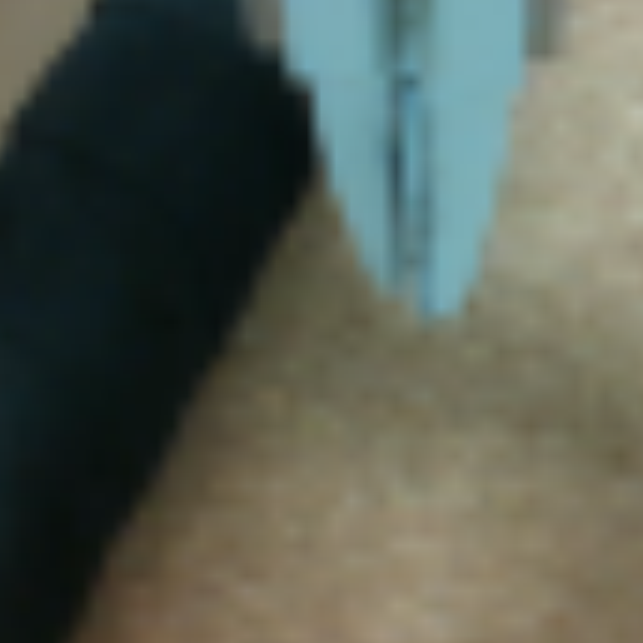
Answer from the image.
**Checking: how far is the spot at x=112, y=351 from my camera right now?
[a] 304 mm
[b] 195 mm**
a

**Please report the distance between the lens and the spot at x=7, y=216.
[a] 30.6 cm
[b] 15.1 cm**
a

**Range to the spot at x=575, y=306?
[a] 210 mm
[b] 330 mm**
b

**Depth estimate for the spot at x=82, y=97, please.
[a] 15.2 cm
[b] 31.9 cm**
b

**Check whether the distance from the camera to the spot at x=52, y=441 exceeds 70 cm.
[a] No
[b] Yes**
a

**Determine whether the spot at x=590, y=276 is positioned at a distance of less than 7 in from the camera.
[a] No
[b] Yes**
a

